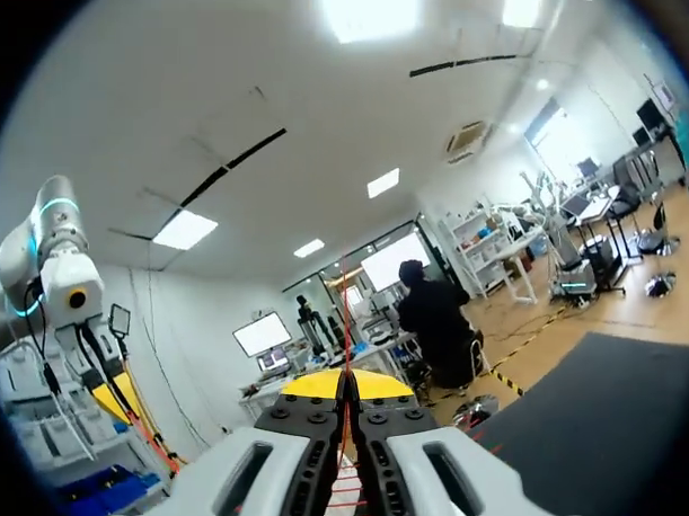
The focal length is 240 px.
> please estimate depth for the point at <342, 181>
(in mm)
3132 millimeters
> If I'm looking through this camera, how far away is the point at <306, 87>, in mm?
1433 millimeters
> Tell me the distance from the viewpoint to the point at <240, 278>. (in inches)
182.8 inches
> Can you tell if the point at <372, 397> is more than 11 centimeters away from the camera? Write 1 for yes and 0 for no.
0
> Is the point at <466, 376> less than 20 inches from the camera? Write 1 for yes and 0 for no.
0
